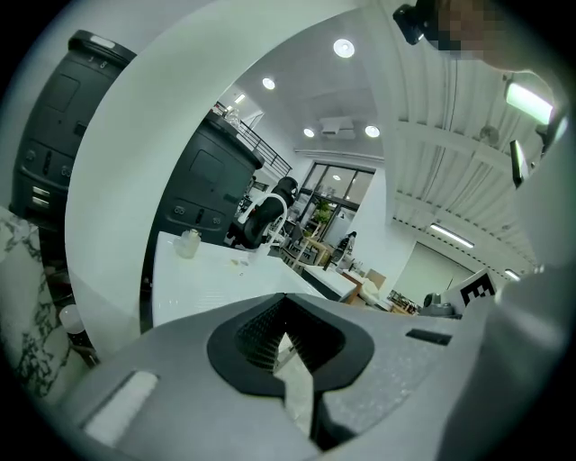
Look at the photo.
In this photo, of the bottle at (189, 242) and the surface at (364, 203), the more distant one is the surface at (364, 203).
The depth at the surface at (193, 185) is 56.5 centimetres.
Comparing how far the surface at (367, 147) and the surface at (268, 260) are from the camera, the farther is the surface at (367, 147).
Looking through the camera, the surface at (272, 210) is about 133.0 centimetres away.
